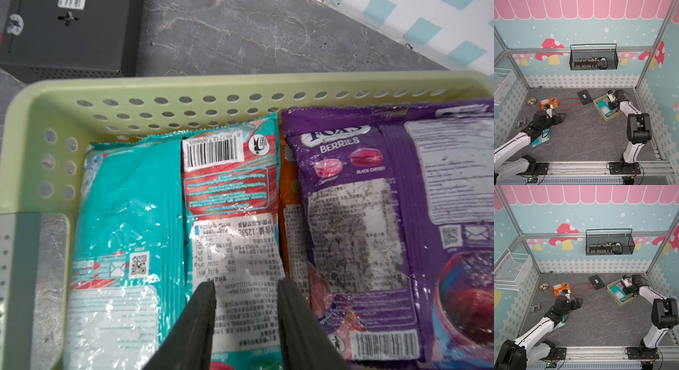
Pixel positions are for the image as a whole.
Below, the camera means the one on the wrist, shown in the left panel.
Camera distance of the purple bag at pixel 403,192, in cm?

Roughly 12.4cm

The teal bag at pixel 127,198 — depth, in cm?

Roughly 12.1cm

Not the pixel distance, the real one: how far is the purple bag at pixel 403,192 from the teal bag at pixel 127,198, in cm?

Roughly 16.3cm

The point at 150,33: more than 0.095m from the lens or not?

Yes

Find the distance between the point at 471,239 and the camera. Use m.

Roughly 0.117m

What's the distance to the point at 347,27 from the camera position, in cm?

Roughly 23.6cm

